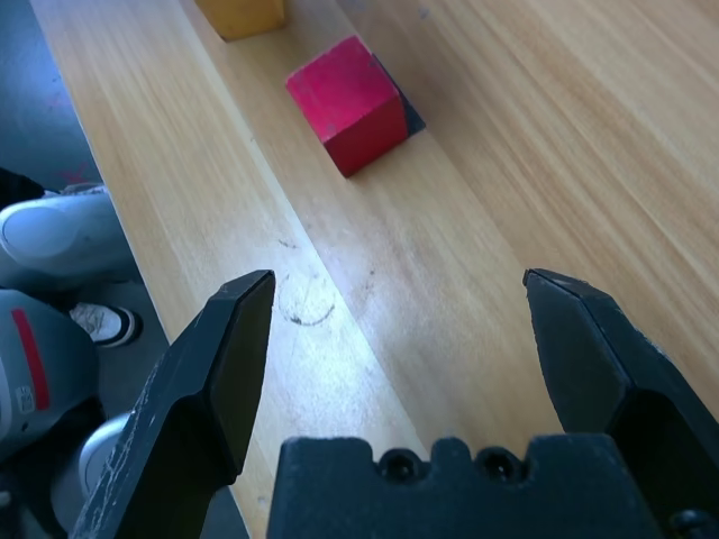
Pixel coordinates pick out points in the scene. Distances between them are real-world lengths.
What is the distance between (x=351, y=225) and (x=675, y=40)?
179 mm

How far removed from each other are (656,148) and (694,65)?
0.150 feet

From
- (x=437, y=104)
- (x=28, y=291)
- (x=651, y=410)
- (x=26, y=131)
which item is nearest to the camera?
(x=651, y=410)

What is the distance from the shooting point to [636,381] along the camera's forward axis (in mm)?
76

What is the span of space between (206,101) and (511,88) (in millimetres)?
168

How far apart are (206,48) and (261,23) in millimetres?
38

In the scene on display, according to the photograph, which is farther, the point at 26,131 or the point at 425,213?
the point at 26,131

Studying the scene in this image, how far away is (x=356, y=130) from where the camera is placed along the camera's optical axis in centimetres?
19.8

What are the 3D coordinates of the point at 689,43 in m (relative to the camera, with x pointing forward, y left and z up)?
(0.209, -0.161, 0.106)

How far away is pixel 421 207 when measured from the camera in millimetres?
216

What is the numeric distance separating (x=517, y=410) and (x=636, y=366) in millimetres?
117

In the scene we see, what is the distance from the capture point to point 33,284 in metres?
0.411

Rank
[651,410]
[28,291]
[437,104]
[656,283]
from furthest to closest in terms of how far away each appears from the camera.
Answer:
[28,291]
[437,104]
[656,283]
[651,410]

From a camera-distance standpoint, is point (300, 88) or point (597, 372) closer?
point (597, 372)

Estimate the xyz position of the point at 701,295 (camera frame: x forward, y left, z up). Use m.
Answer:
(0.183, -0.146, -0.012)

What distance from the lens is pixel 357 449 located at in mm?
62

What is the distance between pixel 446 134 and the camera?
223mm

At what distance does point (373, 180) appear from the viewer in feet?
0.738

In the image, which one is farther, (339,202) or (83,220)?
(83,220)

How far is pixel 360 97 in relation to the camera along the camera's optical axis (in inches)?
7.62

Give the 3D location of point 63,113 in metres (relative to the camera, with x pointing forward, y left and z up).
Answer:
(1.422, 0.924, 0.495)

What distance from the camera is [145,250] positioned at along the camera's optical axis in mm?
241

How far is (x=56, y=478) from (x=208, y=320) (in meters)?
0.378
